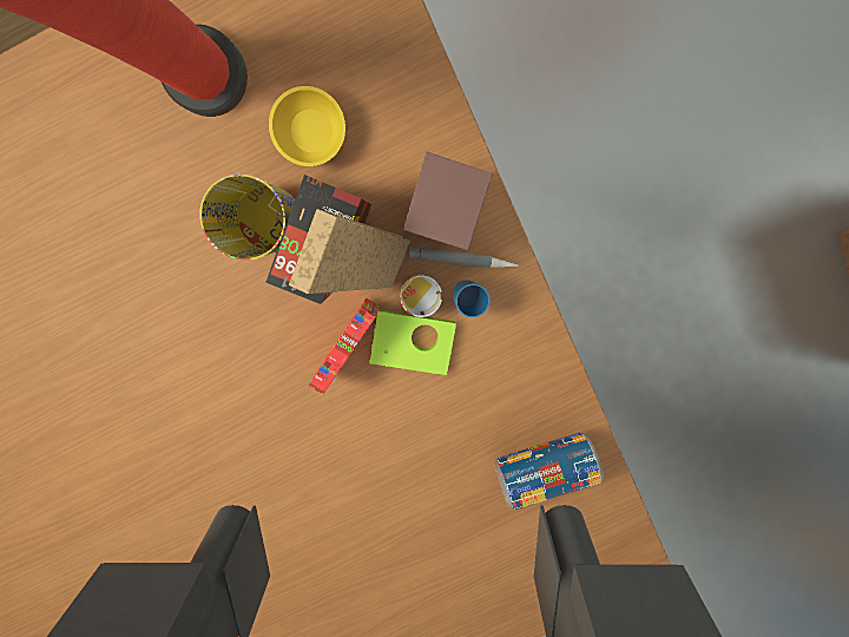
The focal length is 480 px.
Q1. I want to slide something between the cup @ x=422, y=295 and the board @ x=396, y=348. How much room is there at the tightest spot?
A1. About 0.6 cm

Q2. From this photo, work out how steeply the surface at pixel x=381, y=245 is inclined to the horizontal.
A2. About 74°

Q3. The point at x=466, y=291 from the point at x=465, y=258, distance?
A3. About 4.3 cm

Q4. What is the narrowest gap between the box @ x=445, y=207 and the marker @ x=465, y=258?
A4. About 0.9 cm

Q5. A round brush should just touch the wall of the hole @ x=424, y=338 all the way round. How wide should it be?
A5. About 3.4 cm

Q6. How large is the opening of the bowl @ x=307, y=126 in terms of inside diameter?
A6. About 7.5 cm

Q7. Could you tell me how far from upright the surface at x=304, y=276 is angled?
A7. About 74°

